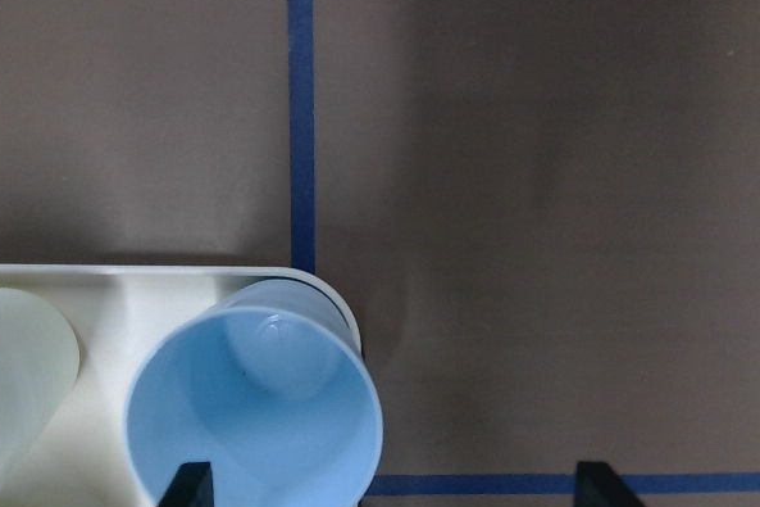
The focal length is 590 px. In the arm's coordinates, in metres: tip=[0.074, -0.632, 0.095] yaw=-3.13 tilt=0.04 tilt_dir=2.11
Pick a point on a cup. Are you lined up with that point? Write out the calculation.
Cup: at (256, 389)
Where the gripper would land: (378, 358)
Gap right in the picture ≈ -0.053 m
Gap up in the picture ≈ -0.011 m
Picture right, in the arm's axes = (cos(yaw), sin(yaw)) = (cos(-3.13), sin(-3.13)) = (-1.000, -0.012)
Picture up, in the arm's axes = (-sin(yaw), cos(yaw)) = (0.012, -1.000)
Move = gap right × picture right + gap up × picture up = -0.053 × (-1.000, -0.012) + (-0.011) × (0.012, -1.000) = (0.053, 0.012) m
New position = tip + move = (0.074, -0.632) + (0.053, 0.012) = (0.127, -0.620) m
Distance to move = √(0.053² + 0.012²) = 0.054 m
Lined up (within 0.02 m)? 0.054 ≥ 0.02, so no
